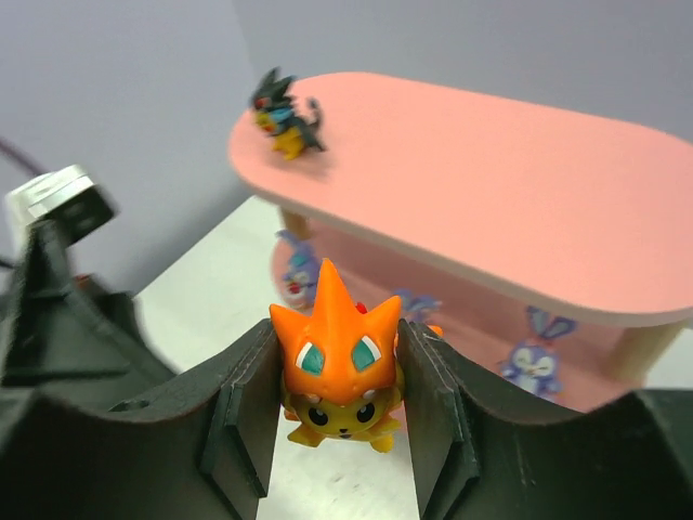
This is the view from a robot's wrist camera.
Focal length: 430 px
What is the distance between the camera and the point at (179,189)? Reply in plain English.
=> 81 cm or so.
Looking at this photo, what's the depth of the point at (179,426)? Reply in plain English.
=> About 6 cm from the camera.
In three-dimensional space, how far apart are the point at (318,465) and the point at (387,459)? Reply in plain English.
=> I'd say 8 cm.
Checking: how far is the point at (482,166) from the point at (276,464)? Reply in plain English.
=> That's roughly 43 cm.
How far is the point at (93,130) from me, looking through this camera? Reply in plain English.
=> It's about 64 cm away.
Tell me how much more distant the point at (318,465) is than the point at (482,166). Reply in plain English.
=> Roughly 21 cm farther from the camera.
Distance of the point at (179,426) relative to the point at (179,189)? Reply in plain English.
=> About 81 cm apart.
